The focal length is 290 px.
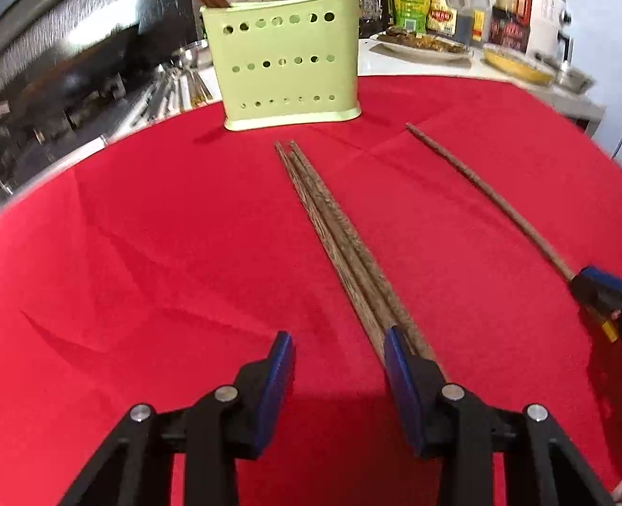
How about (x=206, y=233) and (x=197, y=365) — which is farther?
(x=206, y=233)

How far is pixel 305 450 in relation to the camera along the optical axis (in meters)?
0.10

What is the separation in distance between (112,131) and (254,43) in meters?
0.30

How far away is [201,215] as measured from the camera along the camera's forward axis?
0.659 feet

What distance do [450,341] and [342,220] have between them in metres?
0.10

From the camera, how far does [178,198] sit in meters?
0.22

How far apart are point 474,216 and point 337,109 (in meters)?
0.17

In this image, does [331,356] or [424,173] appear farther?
[424,173]

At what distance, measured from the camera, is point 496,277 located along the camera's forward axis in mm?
147

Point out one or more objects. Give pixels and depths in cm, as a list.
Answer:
- pale green perforated utensil holder (286, 72): 23.2 cm
- single chopstick (490, 196): 18.9 cm
- red cloth (148, 257): 18.2 cm

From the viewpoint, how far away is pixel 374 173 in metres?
0.21

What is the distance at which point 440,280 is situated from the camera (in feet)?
0.49

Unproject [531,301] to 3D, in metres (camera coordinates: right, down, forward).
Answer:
(0.130, 0.027, 0.135)

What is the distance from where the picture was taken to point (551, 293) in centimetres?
13.5

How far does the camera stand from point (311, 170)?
21.4 cm

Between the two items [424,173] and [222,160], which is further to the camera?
[222,160]

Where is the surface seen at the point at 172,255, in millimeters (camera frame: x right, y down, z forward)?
(-93, 1, 180)

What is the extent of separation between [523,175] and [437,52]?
362 mm
